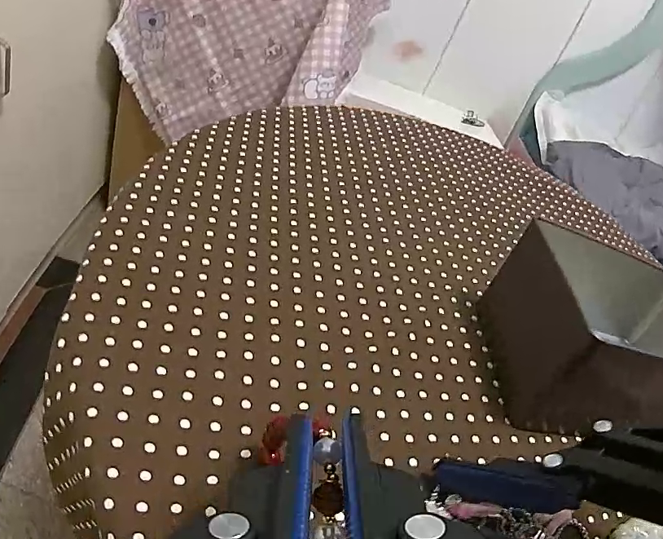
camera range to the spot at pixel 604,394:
21.2 cm
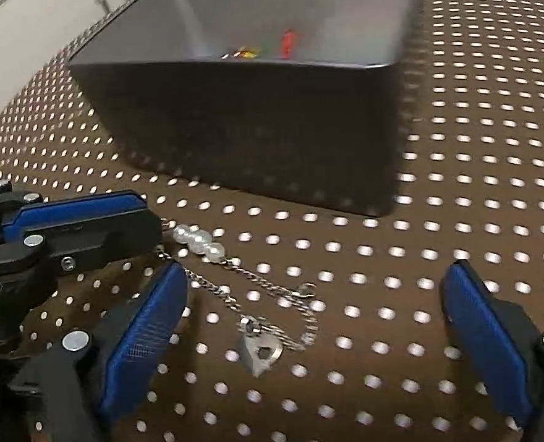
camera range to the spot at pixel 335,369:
11.7 cm
